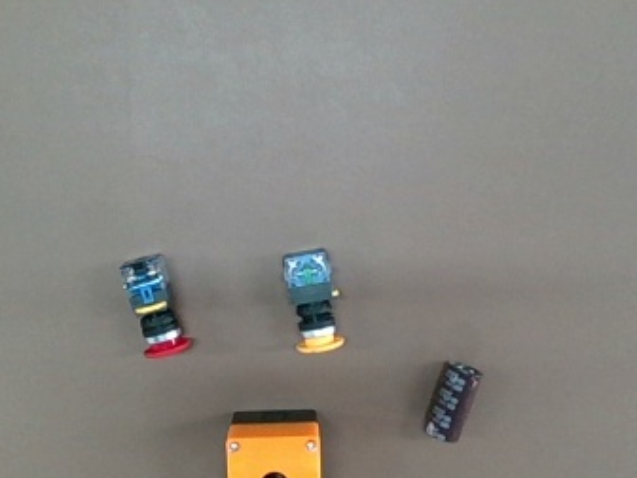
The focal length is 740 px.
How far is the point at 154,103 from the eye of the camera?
1.883 feet

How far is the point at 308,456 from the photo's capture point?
55.0 cm

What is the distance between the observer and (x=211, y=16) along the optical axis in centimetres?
56.8

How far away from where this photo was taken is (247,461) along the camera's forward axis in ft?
1.803

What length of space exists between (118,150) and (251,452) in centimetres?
25.5

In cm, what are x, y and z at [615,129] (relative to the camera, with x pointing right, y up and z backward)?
(23.4, 8.5, -58.9)

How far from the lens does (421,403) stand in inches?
24.03

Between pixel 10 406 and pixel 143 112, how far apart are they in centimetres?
26.7

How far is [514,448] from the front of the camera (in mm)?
618

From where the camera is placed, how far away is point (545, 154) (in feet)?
1.933

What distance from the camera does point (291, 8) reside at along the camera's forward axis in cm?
56.9

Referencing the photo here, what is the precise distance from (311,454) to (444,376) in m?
0.130

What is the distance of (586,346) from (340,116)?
27.8 centimetres

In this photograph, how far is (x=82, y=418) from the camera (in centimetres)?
60.1

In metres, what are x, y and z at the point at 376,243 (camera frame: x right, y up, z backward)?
(0.046, -0.005, -0.593)

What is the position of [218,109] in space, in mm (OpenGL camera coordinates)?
(-77, 99, -576)

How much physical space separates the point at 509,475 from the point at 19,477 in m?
0.420

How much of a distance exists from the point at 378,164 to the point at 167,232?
0.575ft

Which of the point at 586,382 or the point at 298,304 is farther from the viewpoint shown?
the point at 586,382
